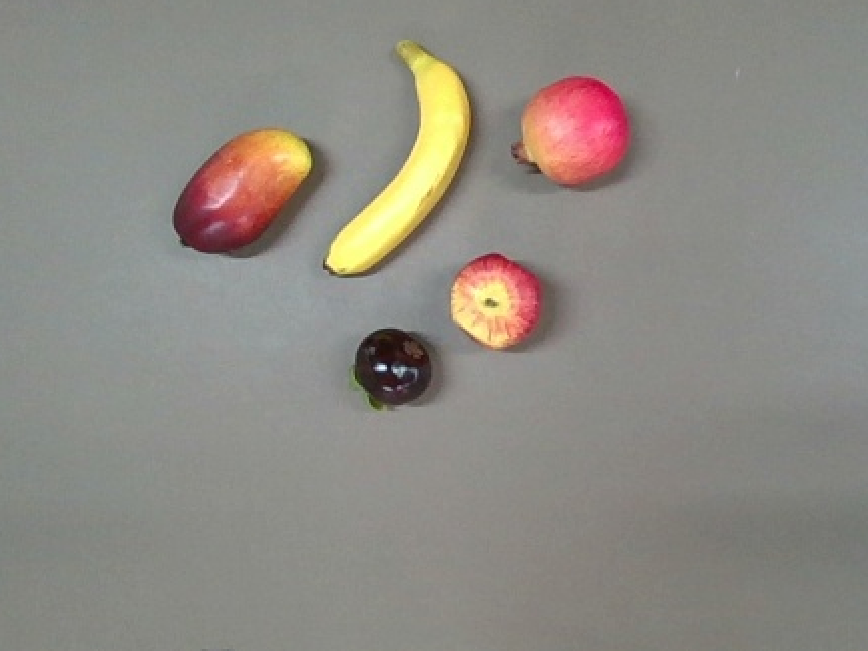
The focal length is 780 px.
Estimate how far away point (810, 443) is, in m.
0.62
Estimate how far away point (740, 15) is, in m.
0.59
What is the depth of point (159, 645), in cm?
68.8
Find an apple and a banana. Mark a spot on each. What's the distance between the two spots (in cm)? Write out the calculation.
Apple: pixel (498, 301), depth ≈ 57.2 cm
Banana: pixel (403, 163), depth ≈ 62.8 cm
Difference across the image ≈ 14.2 cm
Depth difference = 62.8 - 57.2 = 5.6 cm
Distance = sqrt(difference across the image^2 + depth difference^2) = sqrt(14.2^2 + 5.6^2) = 15.3 cm
